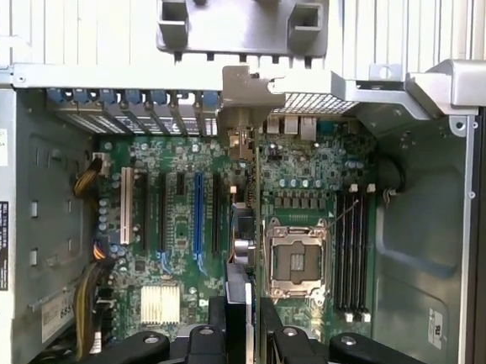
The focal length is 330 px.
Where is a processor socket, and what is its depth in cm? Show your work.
Pixel: (298, 264)
Opposite edges: (295, 296), (298, 227)
Apparent size = sqrt((298 - 295)**2 + (296 - 227)**2) = 69 px
Actual size ~ 8.1 cm
Distance from the camera = focal length * actual size / apparent size = 330 * 8.1 / 69 = 38.7 cm
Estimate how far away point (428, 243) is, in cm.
28.5
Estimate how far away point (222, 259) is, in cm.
38.4
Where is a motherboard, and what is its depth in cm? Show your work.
Pixel: (175, 197)
Opposite edges: (96, 228), (373, 228)
Apparent size = 373 - 96 = 277 px
Actual size ~ 32.1 cm
Distance from the camera = focal length * actual size / apparent size = 330 * 32.1 / 277 = 38.2 cm
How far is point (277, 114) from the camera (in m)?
0.35
